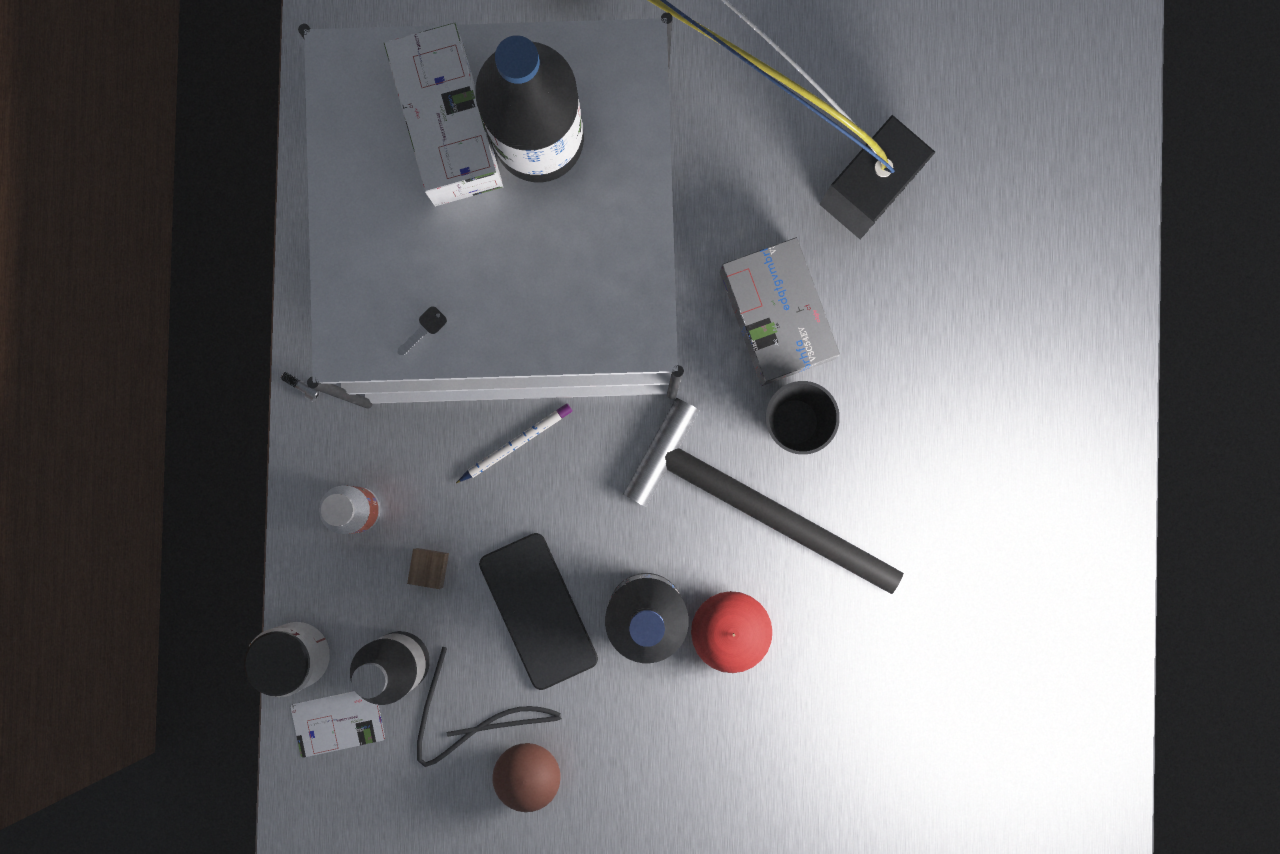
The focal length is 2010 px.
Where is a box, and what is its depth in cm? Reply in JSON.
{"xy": [443, 114], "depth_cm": 160.6}
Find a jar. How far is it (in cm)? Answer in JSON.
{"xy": [286, 659], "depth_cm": 188.1}
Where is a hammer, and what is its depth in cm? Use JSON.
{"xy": [746, 499], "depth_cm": 198.2}
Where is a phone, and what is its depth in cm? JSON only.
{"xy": [538, 611], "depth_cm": 199.5}
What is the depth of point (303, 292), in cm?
201.6
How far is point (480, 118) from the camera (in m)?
1.605
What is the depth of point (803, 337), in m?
1.945
